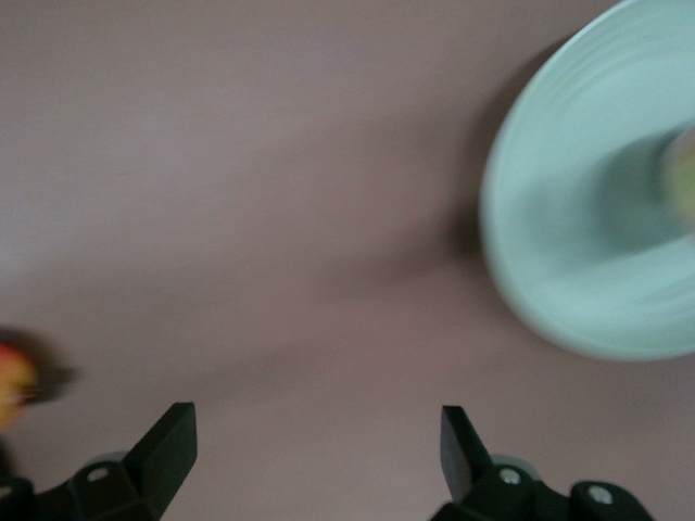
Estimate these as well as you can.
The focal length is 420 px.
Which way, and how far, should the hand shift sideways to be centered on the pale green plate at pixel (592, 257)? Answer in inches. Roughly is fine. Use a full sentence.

Seen from the wrist camera, the pale green plate at pixel (592, 257) is offset from the fingertips by 7 in to the right.

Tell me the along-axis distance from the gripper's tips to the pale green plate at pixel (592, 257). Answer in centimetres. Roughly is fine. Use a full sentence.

The approach-axis offset between the TCP and the pale green plate at pixel (592, 257) is 13 cm.

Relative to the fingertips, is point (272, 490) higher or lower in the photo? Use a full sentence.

Point (272, 490) is lower in the photo.

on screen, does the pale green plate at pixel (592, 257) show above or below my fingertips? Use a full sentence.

The pale green plate at pixel (592, 257) appears above the fingertips in the shot.

